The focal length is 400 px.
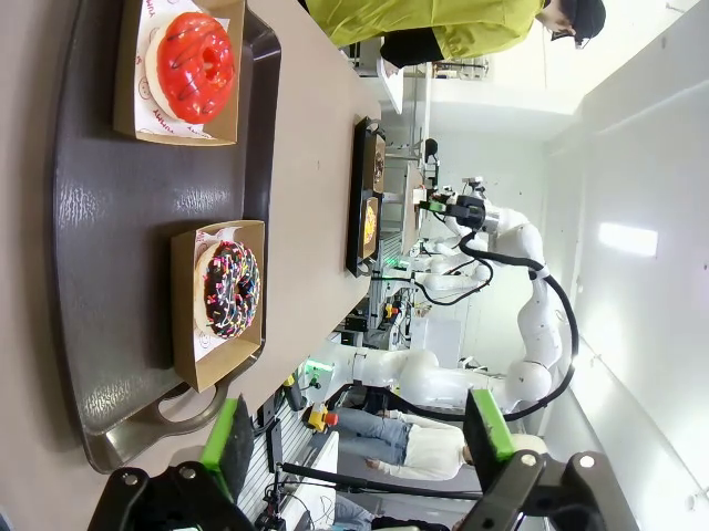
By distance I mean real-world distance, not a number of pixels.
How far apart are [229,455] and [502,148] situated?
4942mm

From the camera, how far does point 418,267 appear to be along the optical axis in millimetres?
3149

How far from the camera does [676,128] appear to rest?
175.2cm

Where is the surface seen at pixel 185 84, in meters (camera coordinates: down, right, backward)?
(-0.135, -0.122, -0.252)

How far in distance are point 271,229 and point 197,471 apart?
45.2cm

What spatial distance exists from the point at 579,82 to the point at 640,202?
2.008 metres

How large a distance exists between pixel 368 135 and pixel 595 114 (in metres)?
3.215

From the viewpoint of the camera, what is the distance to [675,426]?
1.586 m

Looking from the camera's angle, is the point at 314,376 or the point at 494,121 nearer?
the point at 314,376

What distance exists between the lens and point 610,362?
2555 mm

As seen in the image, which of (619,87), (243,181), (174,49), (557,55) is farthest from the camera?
(557,55)

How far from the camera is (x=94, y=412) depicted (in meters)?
0.240

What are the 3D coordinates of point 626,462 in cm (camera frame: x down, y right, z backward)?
(128.9, 182.2, -202.6)

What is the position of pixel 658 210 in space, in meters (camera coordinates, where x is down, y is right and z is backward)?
(-0.387, 1.956, -2.038)

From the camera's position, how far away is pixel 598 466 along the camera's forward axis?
0.085m

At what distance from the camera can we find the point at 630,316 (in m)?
2.344

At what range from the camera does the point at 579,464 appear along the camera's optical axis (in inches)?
3.46

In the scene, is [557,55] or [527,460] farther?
[557,55]

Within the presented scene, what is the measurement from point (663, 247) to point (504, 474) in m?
2.680

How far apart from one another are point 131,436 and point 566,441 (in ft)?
12.949

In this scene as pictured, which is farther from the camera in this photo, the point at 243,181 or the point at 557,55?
the point at 557,55

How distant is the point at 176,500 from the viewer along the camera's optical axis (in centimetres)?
8.6

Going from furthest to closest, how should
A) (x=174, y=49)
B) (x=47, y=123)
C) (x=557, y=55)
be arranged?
(x=557, y=55) → (x=174, y=49) → (x=47, y=123)
